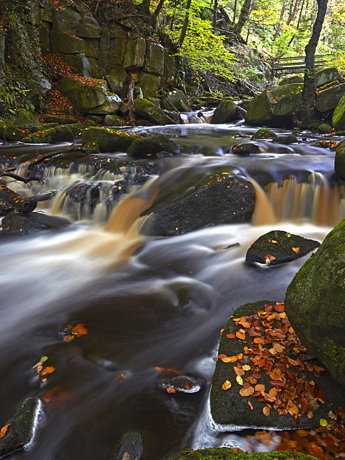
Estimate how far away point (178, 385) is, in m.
3.133
